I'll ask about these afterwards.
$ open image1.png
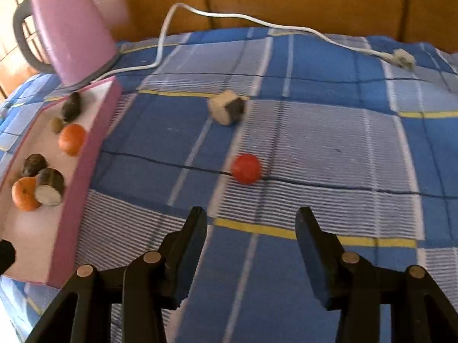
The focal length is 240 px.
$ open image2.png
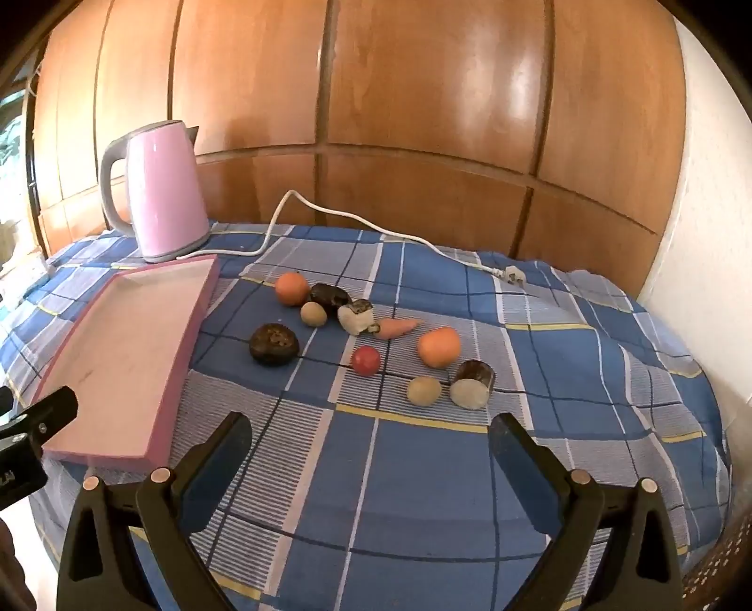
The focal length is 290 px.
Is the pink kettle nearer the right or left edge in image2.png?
left
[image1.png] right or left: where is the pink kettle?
left
